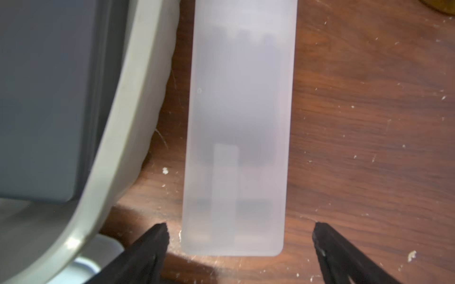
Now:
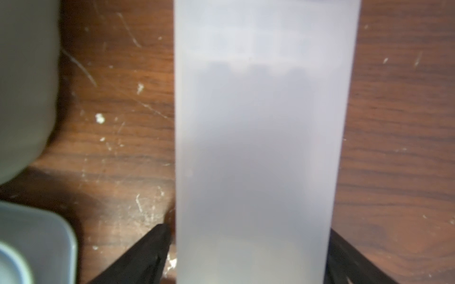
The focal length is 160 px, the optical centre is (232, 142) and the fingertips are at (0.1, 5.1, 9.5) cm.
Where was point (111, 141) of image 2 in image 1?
[170, 187]
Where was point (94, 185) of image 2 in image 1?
[147, 219]
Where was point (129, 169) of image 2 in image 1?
[176, 209]
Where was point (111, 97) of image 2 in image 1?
[177, 158]
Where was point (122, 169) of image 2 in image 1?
[172, 209]
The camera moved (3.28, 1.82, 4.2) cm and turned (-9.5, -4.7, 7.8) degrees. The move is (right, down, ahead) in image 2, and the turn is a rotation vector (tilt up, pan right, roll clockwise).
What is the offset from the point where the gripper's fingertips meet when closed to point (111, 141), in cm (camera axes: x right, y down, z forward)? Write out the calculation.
Same point in image 1: (170, 187)
Lens distortion: small
Without the rotation = (170, 187) rotated by (9.5, 4.7, -7.8) degrees = (191, 165)
Shift in x = 191 − 111 = 80 px
Pixels from centre = 191 − 232 = -41 px
Depth = (focal length × move right − pixels from centre × move ahead) / shift = (160 × 3.28 − (-41) × 4.2) / 80 = (524.8 − (-172.2)) / 80 = 697 / 80 = 8.7 cm
Right of the camera = (x − centre x) × depth / focal length = (111 − 232) × 8.7 / 160 = -6.6 cm
Down from the camera = (y − centre y) × depth / focal length = (141 − 142) × 8.7 / 160 = -0.1 cm
From the fingertips = (right, down, depth) − fingertips = (-6.6, -0.1, 8.7) − (0.1, 5.1, 9.5) = (-6.7, -5.2, -0.8) cm
Between the fingers? no
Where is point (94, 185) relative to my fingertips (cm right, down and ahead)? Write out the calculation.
Same point in image 1: (147, 219)
Lens distortion: small
Without the rotation = (147, 219) rotated by (9.5, 4.7, -7.8) degrees = (176, 195)
Shift in x = 176 − 94 = 82 px
Pixels from centre = 176 − 232 = -56 px
Depth = (focal length × move right − pixels from centre × move ahead) / shift = (160 × 3.28 − (-56) × 4.2) / 82 = (524.8 − (-235.2)) / 82 = 760 / 82 = 9.3 cm
Right of the camera ≈ -8.1 cm
Down from the camera ≈ 2.3 cm
From the fingertips = (right, down, depth) − fingertips = (-8.1, 2.3, 9.3) − (0.1, 5.1, 9.5) = (-8.2, -2.8, -0.2) cm
Between the fingers? no
